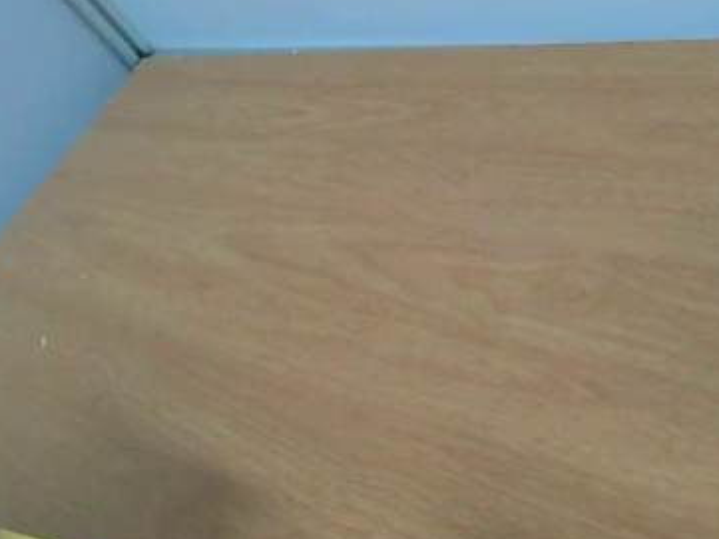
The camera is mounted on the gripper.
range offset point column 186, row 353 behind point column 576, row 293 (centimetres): 13
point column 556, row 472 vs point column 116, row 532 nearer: point column 556, row 472
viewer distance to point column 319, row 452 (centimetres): 40
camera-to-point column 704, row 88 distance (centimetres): 41
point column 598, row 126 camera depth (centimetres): 44
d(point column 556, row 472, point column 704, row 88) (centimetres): 23
